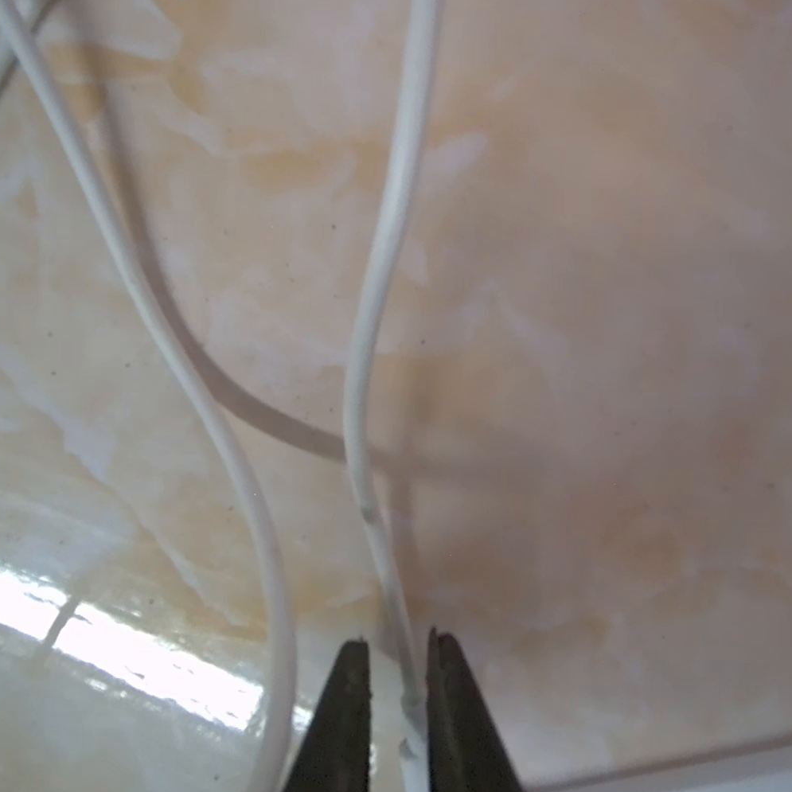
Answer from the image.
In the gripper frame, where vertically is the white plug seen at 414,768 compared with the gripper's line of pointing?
1 inch down
